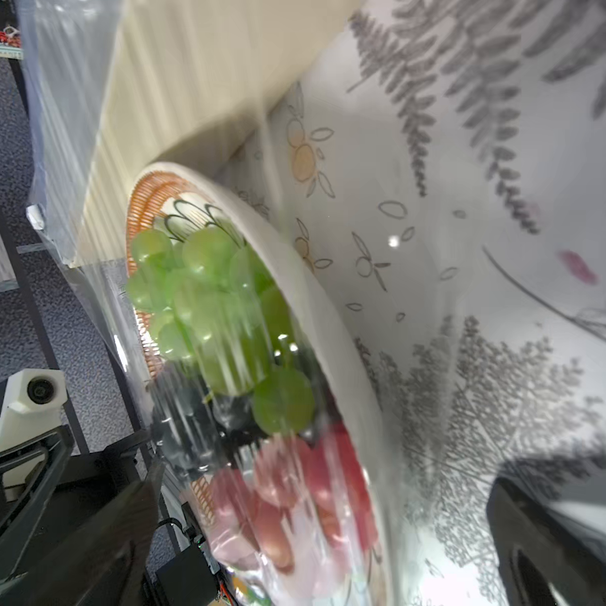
In the wrist view, how should the gripper be shifted to sit in line with the plastic wrap located at (157, 81)? Give it in inches. A rough figure will do. -> left: 2 in, then up: 4 in
Estimate how much forward motion is left before the fingertips draw level with the plastic wrap located at (157, 81). Give it in inches. A rough figure will do. -> 2 in
